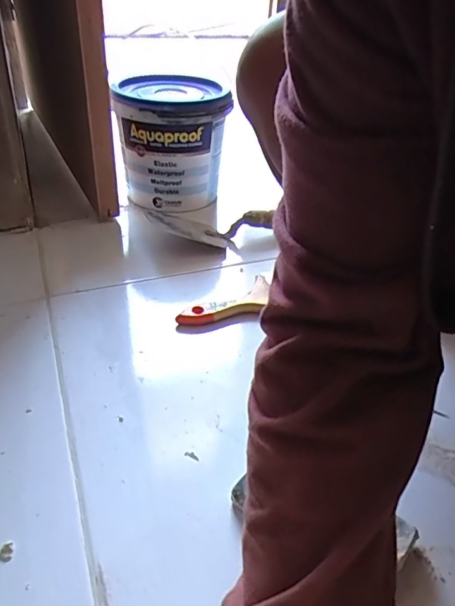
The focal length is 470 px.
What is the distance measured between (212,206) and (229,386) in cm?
45.3

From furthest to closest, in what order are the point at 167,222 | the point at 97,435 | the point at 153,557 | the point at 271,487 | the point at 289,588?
the point at 167,222 → the point at 97,435 → the point at 153,557 → the point at 271,487 → the point at 289,588

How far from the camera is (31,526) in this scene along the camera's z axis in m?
0.381

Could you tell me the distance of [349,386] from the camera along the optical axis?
23.9cm

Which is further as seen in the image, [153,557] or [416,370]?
[153,557]

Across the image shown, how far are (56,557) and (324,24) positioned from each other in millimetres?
394

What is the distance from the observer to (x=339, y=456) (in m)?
0.236

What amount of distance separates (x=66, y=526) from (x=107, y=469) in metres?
0.058

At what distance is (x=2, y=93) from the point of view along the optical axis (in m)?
0.591

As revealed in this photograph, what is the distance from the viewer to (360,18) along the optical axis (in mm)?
176

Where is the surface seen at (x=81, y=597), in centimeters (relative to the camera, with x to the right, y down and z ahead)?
(-10.7, 21.5, 34.5)

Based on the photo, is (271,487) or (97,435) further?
(97,435)

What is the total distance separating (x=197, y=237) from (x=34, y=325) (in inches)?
10.81

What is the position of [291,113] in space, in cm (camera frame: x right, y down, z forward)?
(3.0, -9.0, 22.5)

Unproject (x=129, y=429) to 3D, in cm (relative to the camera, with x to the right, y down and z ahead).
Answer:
(-9.6, 12.4, 46.3)

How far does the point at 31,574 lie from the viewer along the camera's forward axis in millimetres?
353

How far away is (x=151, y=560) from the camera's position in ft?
1.211

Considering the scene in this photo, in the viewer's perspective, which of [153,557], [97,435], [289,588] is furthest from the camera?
[97,435]

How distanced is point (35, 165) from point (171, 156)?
0.320 meters

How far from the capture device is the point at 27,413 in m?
0.471

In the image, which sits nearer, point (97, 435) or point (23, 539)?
point (23, 539)

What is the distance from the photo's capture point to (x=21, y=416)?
0.468m

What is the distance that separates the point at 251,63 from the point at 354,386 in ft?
0.967
